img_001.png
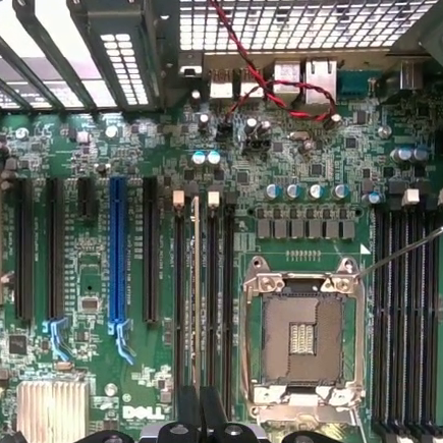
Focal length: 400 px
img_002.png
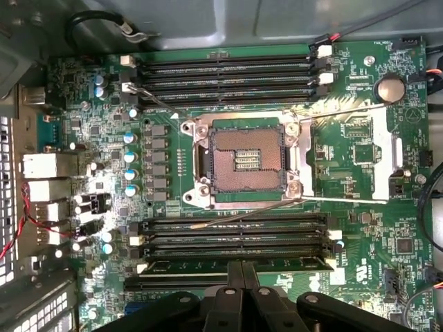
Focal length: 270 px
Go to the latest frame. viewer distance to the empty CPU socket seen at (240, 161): 0.217 m
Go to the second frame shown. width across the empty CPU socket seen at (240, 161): 0.058 m
